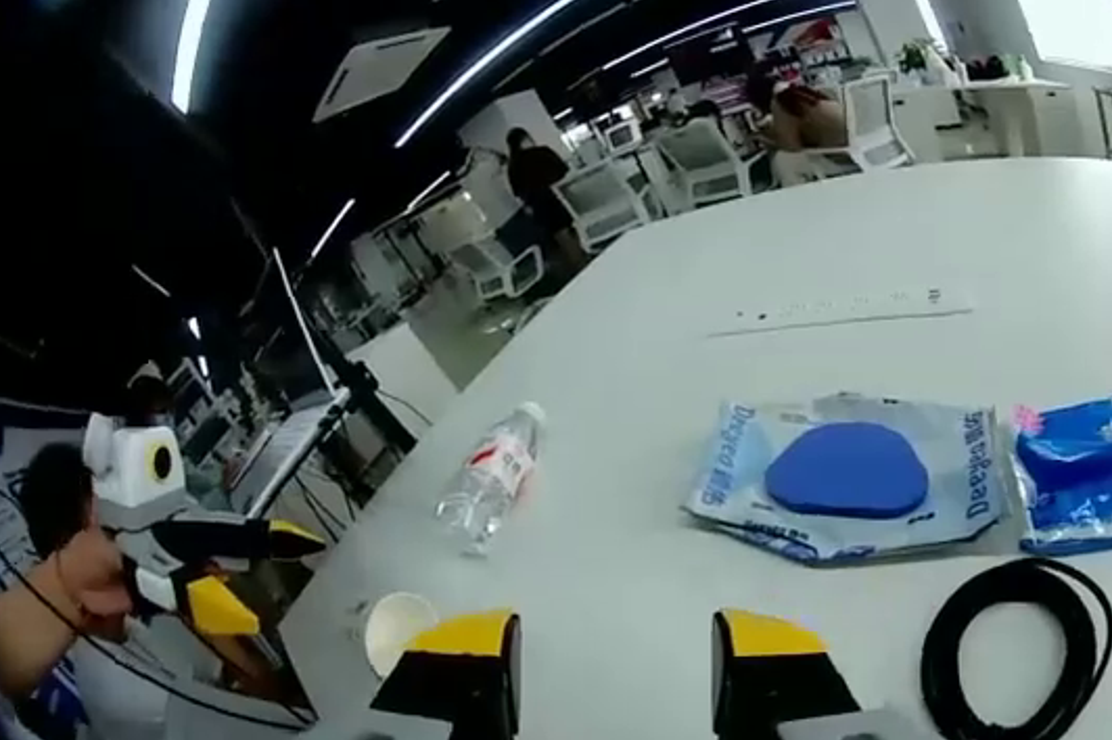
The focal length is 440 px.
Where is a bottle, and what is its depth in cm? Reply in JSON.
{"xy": [479, 498], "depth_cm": 38.4}
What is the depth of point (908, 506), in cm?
21.3
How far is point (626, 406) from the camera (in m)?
0.46
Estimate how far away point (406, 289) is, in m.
4.95
